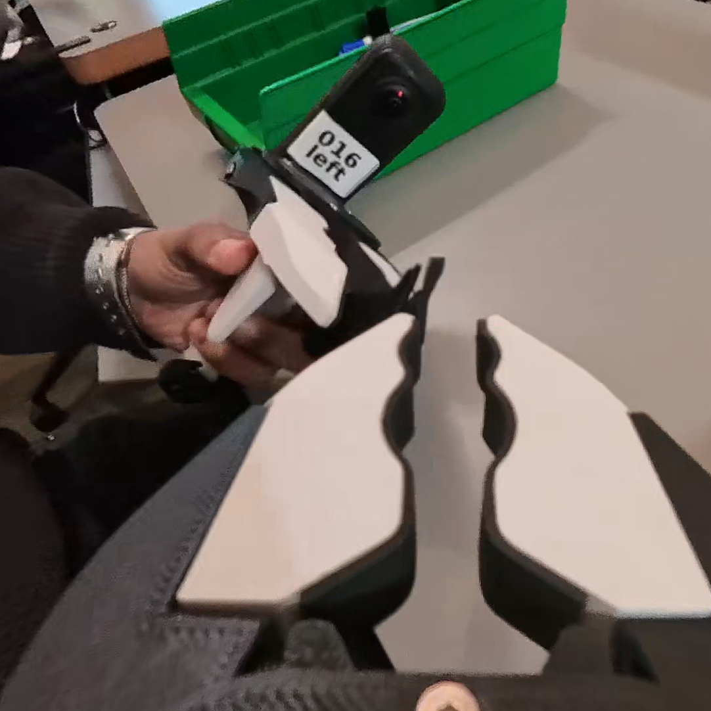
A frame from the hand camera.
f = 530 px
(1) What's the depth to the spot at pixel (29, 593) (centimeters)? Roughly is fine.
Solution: 27
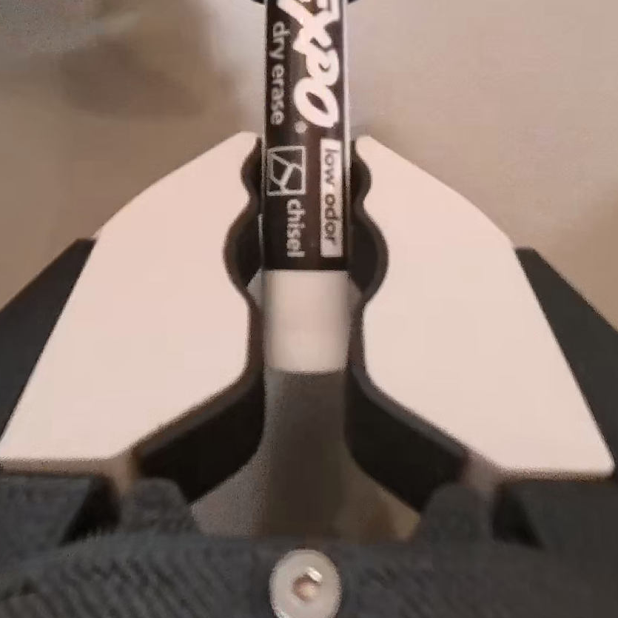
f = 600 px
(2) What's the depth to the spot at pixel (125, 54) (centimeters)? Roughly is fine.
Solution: 20
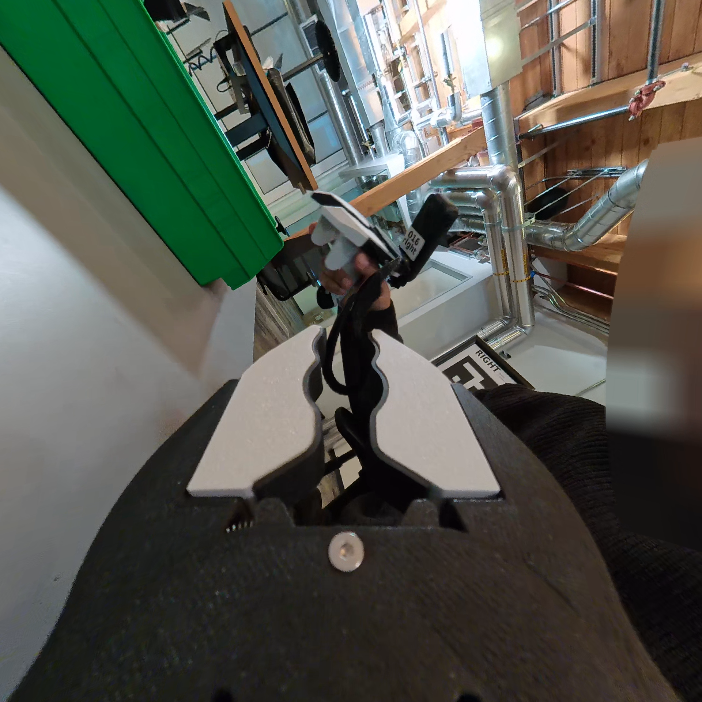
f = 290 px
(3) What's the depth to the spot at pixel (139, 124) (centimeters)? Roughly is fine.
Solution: 24
